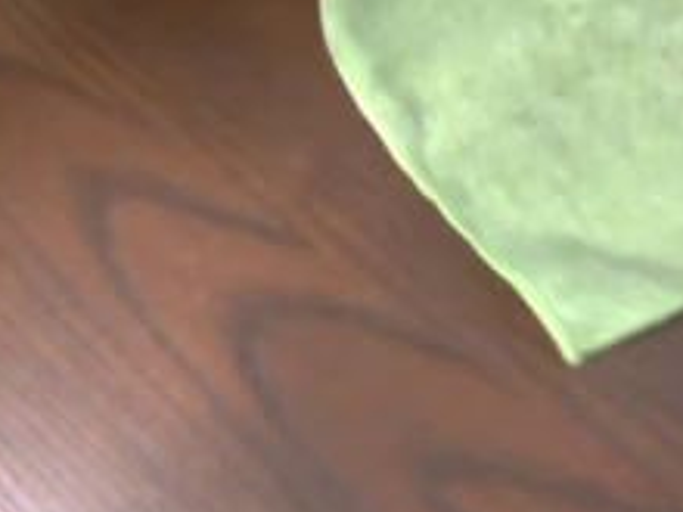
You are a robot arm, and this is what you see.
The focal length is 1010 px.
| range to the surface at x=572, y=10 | 0.474 meters. |
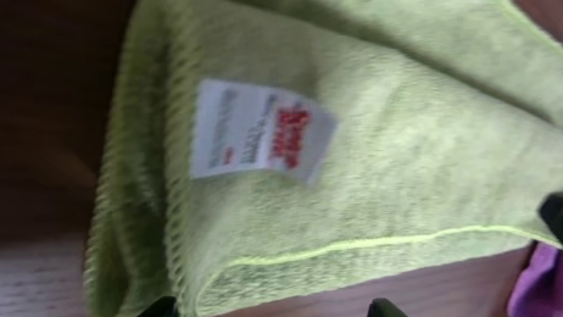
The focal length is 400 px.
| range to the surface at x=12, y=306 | 0.094 meters. |
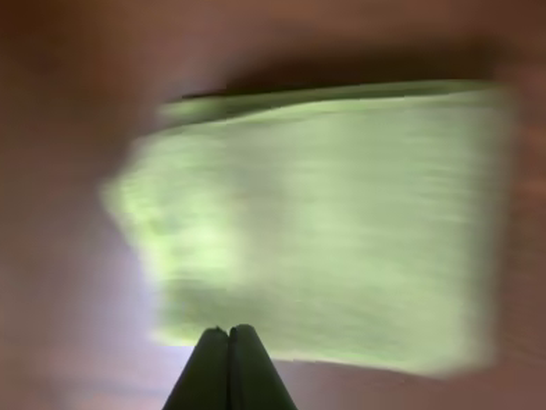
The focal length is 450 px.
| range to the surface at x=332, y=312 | 0.250 meters. |
